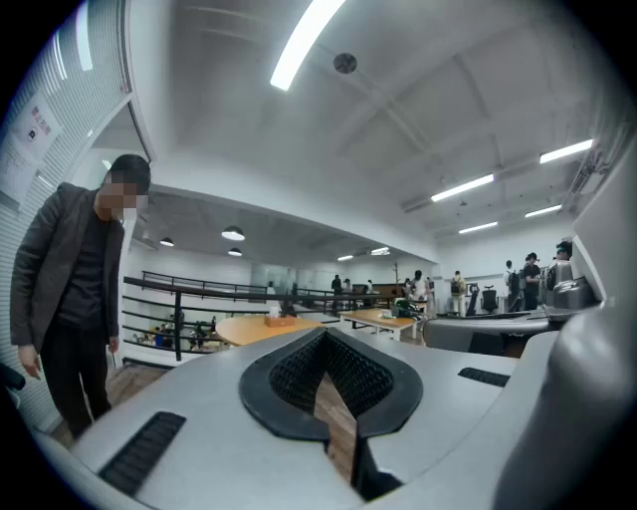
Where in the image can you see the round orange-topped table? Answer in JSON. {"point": [249, 331]}
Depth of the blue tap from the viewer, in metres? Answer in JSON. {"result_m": null}
